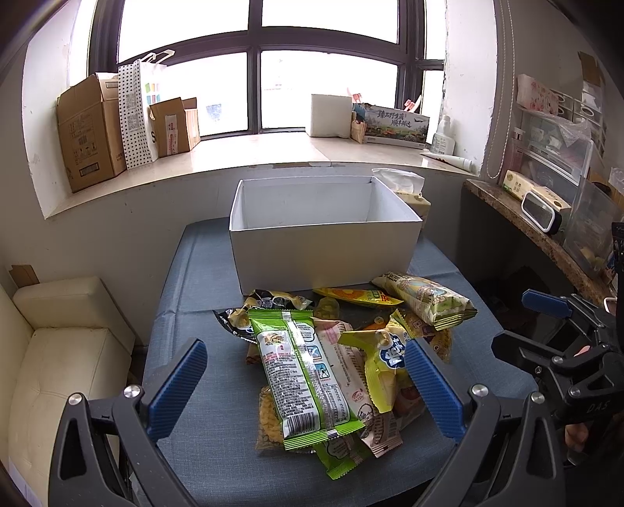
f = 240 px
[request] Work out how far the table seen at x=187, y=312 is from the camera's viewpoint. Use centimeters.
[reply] ~34.1 cm
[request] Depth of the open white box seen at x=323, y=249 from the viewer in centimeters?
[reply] ~34.3 cm
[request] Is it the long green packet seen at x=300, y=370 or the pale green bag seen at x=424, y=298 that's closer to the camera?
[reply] the long green packet
